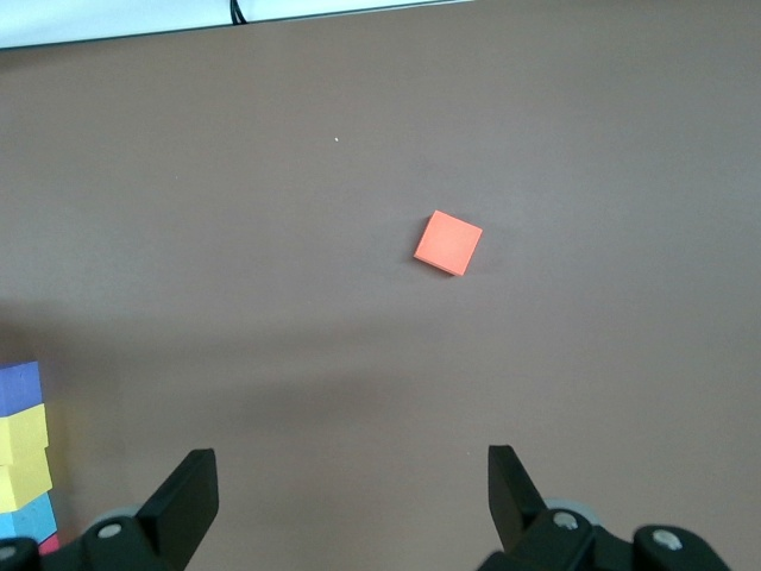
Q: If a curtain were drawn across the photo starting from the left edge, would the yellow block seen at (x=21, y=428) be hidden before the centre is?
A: Yes
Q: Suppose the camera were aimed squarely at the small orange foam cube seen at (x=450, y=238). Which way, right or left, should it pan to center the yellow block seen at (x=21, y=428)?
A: Left
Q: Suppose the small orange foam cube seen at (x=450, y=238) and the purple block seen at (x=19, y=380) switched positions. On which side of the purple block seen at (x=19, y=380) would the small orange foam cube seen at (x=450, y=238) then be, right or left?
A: Left
